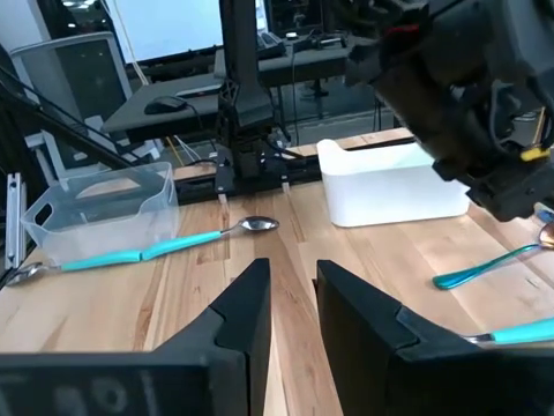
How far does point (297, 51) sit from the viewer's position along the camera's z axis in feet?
3.351

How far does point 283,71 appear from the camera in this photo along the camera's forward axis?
95.6 centimetres

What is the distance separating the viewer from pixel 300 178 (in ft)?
2.098

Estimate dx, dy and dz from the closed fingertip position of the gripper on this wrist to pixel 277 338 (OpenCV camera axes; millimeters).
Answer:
(-6, 104, 244)

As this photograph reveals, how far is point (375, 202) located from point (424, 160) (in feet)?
0.470

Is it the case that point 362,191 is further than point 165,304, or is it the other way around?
point 362,191

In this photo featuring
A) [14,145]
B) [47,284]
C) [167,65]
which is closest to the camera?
[47,284]

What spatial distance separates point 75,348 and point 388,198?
394 mm

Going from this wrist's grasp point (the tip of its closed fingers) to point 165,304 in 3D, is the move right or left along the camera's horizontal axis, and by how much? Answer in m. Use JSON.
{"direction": "left", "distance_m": 0.132}

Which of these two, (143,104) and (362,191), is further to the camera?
(143,104)

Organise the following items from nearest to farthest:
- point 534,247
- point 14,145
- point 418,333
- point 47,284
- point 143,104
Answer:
point 418,333, point 534,247, point 47,284, point 14,145, point 143,104

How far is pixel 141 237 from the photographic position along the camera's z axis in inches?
19.98

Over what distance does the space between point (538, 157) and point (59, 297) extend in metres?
0.514

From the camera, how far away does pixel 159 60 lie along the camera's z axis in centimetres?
292.4

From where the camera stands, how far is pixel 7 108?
0.532 metres

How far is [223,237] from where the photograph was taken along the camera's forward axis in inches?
20.72

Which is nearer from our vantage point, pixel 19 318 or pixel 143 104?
pixel 19 318

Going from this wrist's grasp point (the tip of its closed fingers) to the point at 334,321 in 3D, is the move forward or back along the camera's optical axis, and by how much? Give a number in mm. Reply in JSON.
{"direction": "back", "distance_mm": 23}

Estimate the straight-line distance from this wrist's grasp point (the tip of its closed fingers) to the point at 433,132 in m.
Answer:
0.249

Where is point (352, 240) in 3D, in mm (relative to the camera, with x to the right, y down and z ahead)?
(95, 41, 475)

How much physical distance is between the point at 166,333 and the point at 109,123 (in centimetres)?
80.9

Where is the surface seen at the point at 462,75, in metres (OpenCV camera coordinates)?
(0.127, -0.091, 0.259)

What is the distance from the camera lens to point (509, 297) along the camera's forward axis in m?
0.359

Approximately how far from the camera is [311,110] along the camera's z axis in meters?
3.551

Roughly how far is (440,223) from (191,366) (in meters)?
0.495

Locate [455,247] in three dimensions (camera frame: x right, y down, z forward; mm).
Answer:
(204, 46, 435)

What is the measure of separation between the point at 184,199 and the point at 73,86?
1.545 m
